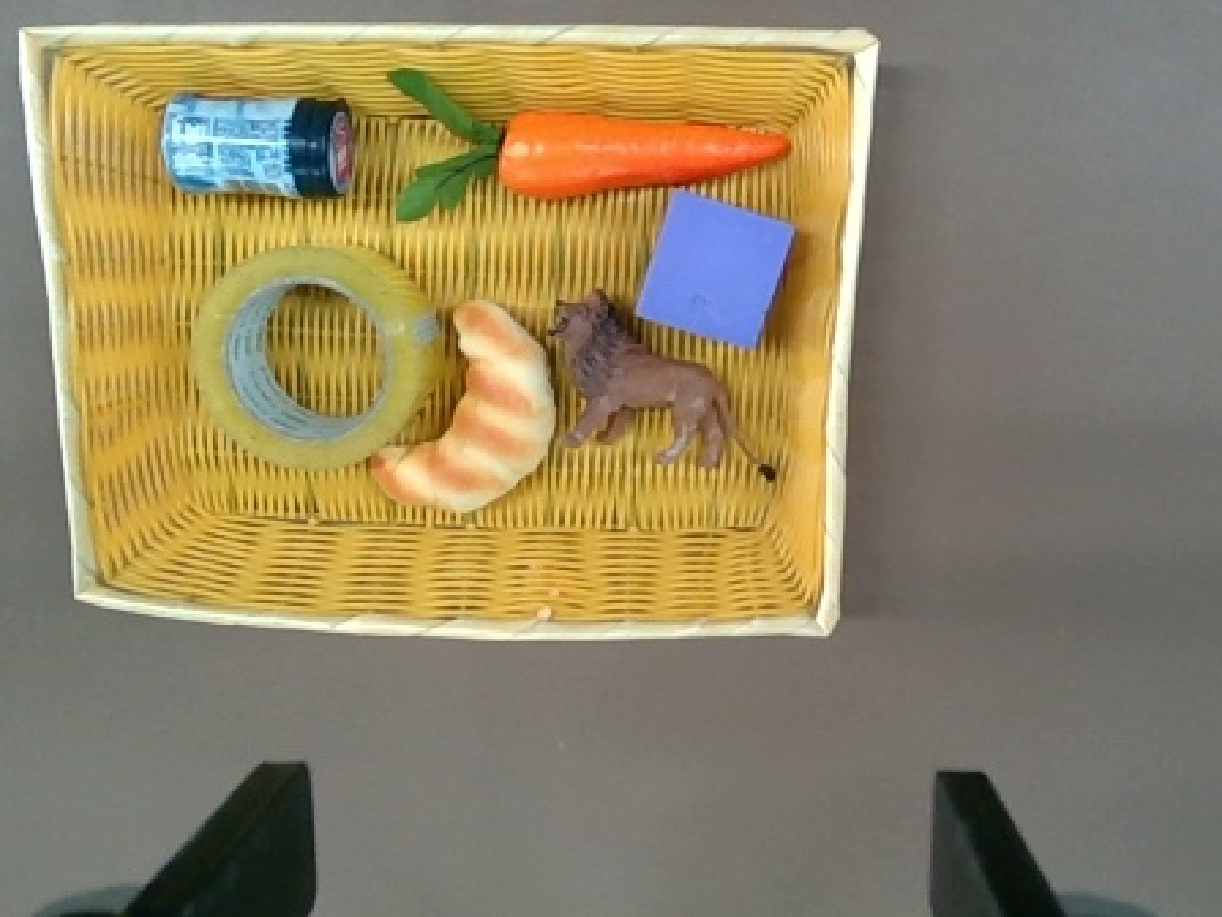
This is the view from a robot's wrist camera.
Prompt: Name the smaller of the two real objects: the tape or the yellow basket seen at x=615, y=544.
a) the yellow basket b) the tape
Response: b

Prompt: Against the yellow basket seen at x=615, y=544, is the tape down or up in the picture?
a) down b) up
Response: b

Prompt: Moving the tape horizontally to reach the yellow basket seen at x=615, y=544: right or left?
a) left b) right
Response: b

